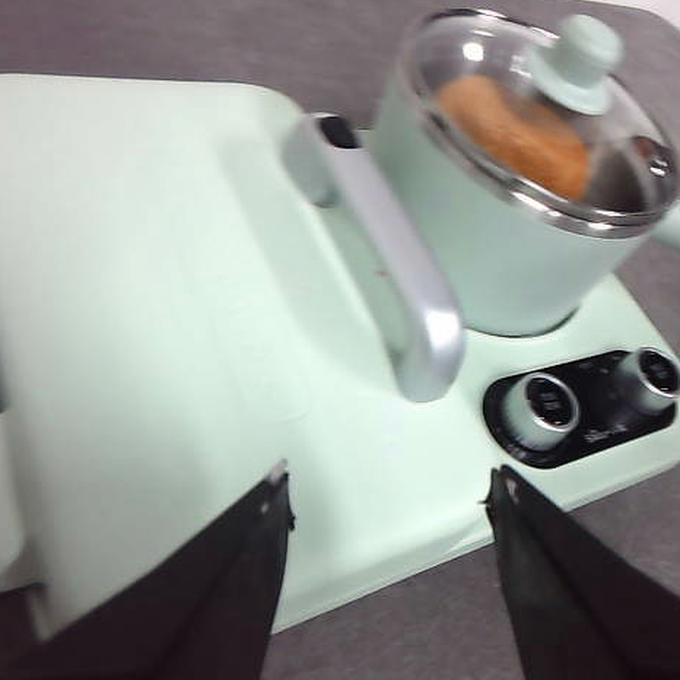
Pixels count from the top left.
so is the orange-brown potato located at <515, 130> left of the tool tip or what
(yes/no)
No
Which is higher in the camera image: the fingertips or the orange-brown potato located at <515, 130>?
The orange-brown potato located at <515, 130>
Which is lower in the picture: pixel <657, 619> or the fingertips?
Pixel <657, 619>
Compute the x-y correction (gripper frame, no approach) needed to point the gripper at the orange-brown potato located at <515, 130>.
61mm to the right, 48mm up
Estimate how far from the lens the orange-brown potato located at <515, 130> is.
About 333mm
